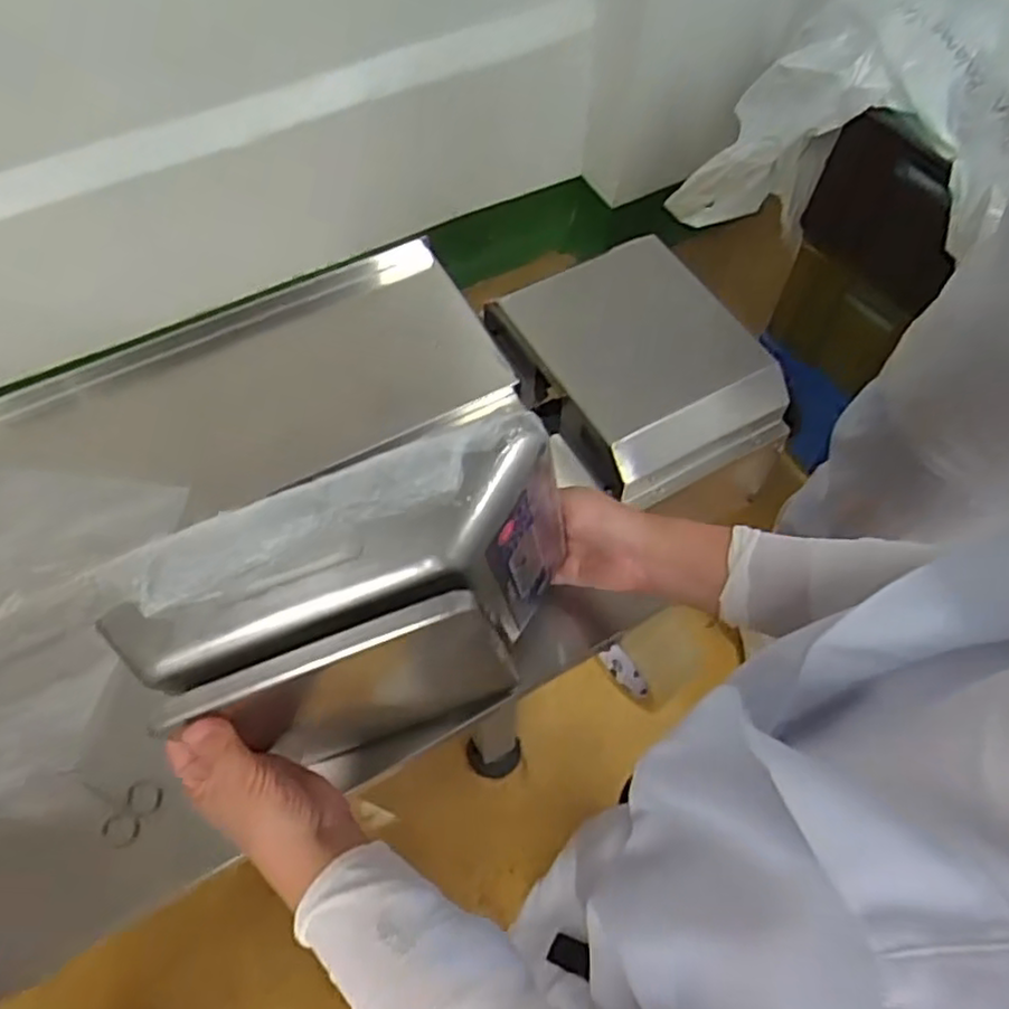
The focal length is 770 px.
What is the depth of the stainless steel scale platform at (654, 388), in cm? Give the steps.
Edges: (553, 274), (750, 493)
Physical size ≈ 30.1 cm
Size in pixels = √((750 - 553)² + (493 - 274)²) = 295 px
Depth = focal length · physical size / size in pixels = 770 · 30.1 / 295 = 78.6 cm
